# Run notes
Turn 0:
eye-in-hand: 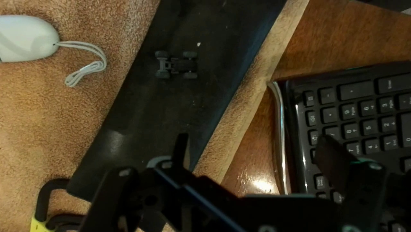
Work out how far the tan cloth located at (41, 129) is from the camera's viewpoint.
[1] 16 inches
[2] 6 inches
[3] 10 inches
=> [3] 10 inches
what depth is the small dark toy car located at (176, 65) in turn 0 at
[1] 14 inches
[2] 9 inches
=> [2] 9 inches
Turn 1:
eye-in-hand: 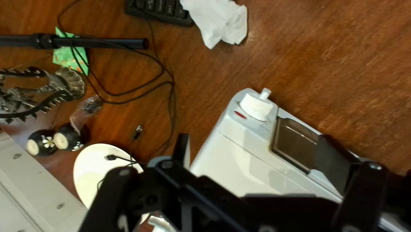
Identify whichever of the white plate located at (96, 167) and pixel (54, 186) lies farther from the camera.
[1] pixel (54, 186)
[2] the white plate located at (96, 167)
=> [1] pixel (54, 186)
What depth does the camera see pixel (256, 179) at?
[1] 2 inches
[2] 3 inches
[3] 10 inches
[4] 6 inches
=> [3] 10 inches
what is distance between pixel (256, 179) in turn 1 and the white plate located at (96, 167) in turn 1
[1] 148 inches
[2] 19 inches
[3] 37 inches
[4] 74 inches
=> [2] 19 inches
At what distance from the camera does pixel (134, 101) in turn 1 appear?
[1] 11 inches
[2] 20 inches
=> [2] 20 inches
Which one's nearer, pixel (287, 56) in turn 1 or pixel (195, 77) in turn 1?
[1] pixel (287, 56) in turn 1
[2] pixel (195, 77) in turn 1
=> [1] pixel (287, 56) in turn 1
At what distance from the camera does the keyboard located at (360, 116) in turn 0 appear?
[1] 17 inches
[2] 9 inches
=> [2] 9 inches
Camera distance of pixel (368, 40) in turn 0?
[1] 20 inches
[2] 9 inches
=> [2] 9 inches
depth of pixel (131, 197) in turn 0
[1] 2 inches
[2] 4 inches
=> [2] 4 inches
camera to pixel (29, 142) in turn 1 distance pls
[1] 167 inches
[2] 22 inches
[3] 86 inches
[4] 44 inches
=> [2] 22 inches
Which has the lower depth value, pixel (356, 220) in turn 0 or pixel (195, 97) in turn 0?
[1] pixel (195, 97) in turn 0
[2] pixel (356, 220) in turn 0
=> [2] pixel (356, 220) in turn 0
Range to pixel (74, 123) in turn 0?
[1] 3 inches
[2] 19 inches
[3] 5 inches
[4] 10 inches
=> [4] 10 inches
